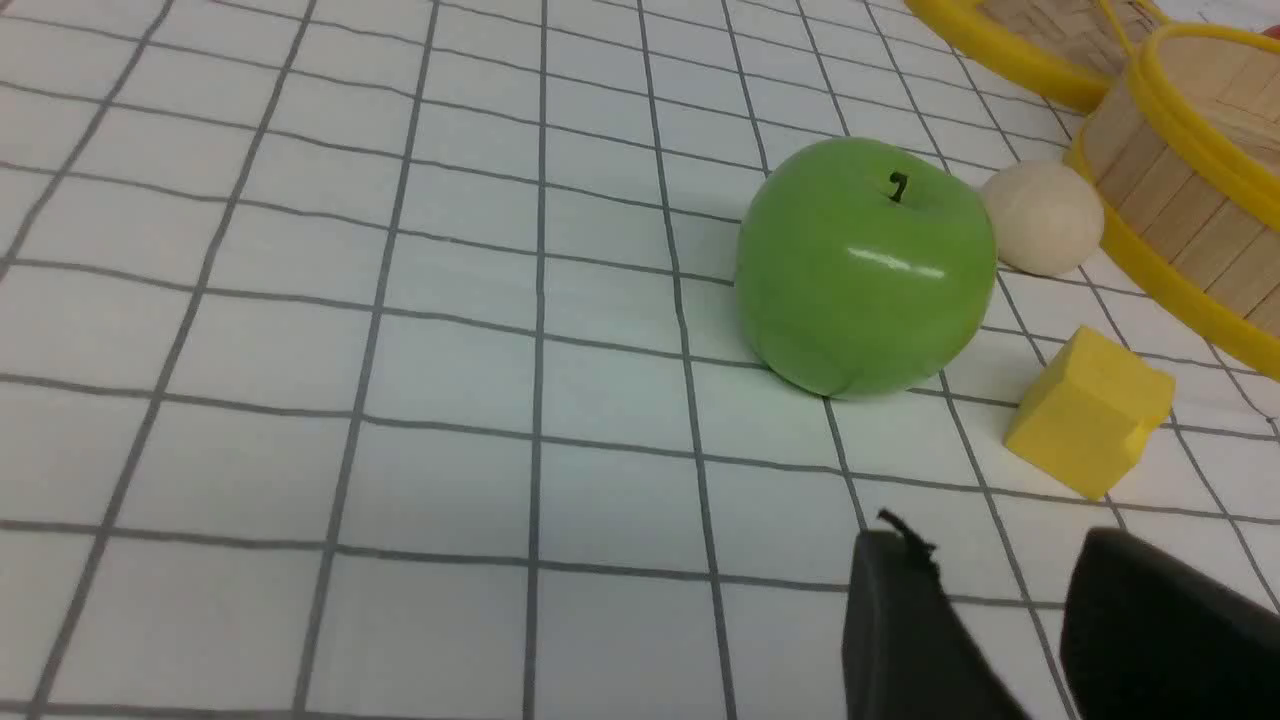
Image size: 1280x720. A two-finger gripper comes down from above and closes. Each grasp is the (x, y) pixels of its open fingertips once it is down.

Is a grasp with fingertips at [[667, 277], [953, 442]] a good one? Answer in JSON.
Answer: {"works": false, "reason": "misses"}

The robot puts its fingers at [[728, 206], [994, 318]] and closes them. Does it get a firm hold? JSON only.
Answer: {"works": true}

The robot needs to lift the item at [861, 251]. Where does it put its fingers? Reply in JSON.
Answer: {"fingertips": [[732, 201], [991, 344]]}

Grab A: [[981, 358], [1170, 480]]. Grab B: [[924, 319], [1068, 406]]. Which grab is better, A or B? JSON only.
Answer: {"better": "A", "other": "finger_hits_object"}

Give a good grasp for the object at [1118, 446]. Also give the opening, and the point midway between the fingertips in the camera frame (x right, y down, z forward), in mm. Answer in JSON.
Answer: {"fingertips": [[996, 381], [1148, 474]], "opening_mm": 57, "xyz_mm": [145, 19, 308]}

